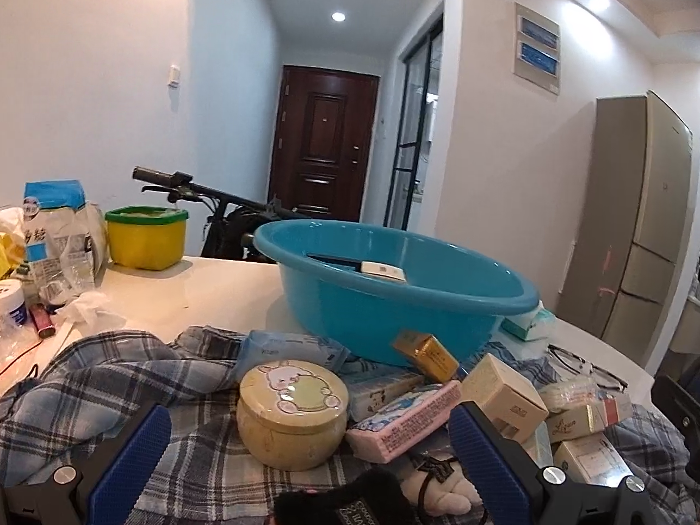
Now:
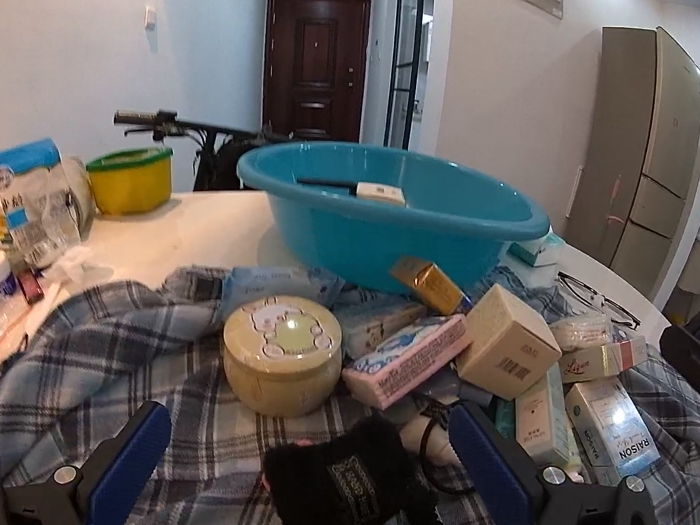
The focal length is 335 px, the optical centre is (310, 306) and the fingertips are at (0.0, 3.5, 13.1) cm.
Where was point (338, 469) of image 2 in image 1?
[346, 512]
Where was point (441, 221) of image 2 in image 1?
[439, 297]
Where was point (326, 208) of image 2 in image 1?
[333, 281]
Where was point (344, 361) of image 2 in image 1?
[348, 423]
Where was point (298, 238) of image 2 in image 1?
[306, 308]
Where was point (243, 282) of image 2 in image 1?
[259, 343]
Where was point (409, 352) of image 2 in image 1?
[409, 412]
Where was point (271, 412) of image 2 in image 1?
[278, 465]
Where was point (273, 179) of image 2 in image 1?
[285, 251]
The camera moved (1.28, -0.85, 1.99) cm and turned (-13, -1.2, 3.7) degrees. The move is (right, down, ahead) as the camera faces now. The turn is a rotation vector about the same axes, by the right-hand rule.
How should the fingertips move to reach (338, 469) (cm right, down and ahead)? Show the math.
Same point in image 1: (346, 512)
Lens distortion: too large to triangulate
Depth ≈ 13.1 cm
Right of the camera ≈ 1.2 cm
Down from the camera ≈ 7.0 cm
From the fingertips = (right, down, depth) - fingertips = (1.2, 7.0, 13.1) - (0.0, 3.5, 13.1) = (1.2, 3.5, 0.0) cm
If I closed now, would that point be between the fingertips? no
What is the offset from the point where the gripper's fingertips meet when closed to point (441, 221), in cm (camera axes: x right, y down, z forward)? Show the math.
Same point in image 1: (439, 297)
Lens distortion: too large to triangulate
Depth ≈ 20.3 cm
Right of the camera ≈ 8.7 cm
Down from the camera ≈ -5.6 cm
From the fingertips = (right, down, depth) - fingertips = (8.7, -5.6, 20.3) - (0.0, 3.5, 13.1) = (8.7, -9.1, 7.2) cm
If I closed now, would that point be between the fingertips? no
